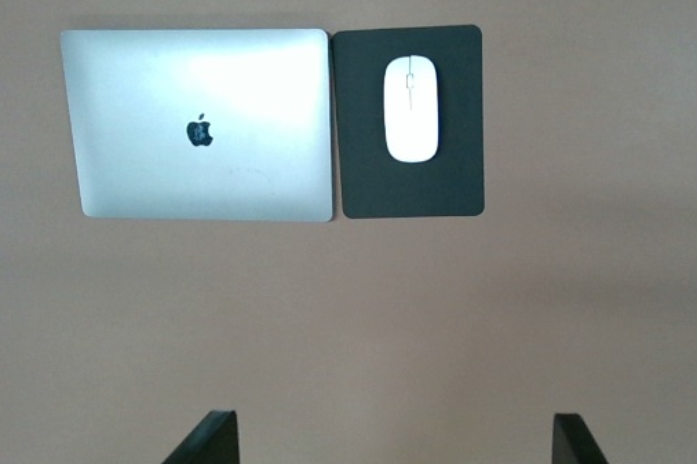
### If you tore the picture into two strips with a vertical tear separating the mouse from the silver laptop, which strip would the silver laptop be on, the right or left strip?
Left

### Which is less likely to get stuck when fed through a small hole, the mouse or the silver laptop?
The mouse

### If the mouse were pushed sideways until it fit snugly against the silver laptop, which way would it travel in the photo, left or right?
Left

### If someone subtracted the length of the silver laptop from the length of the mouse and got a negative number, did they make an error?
No

